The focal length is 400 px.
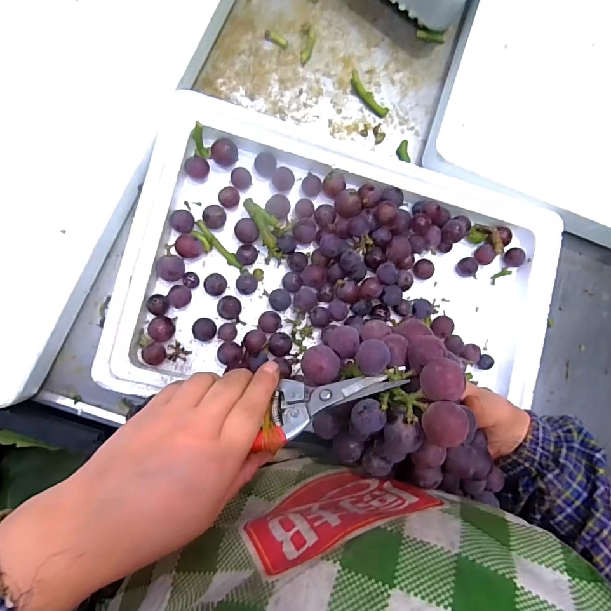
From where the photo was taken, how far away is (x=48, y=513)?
201 millimetres

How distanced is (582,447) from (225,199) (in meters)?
0.410

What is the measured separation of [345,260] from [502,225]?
19.5cm

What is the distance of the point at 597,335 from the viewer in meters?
0.494

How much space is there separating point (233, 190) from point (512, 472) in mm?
379

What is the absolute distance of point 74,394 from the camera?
41.5cm

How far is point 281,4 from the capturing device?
1.573ft

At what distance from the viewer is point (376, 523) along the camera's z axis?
9.02 inches

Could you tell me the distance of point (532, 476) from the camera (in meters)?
0.326

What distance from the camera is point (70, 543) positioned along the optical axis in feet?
0.636

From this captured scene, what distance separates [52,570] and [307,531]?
0.131 metres

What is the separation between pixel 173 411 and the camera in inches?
9.53

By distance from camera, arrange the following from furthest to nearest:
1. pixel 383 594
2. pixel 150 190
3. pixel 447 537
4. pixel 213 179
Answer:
pixel 213 179 > pixel 150 190 > pixel 447 537 > pixel 383 594

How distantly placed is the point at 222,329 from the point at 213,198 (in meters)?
0.139

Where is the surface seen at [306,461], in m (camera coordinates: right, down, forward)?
(0.001, 0.130, 0.326)

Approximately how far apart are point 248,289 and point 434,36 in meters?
0.384

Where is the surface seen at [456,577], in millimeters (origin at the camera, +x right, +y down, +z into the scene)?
(79, 142, 197)

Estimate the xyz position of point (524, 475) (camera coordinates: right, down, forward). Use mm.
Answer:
(191, 148, 331)

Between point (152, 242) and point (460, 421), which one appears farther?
point (152, 242)

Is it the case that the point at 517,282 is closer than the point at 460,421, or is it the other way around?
the point at 460,421

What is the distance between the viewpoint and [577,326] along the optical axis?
0.489 meters

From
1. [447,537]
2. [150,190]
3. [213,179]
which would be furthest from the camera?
[213,179]
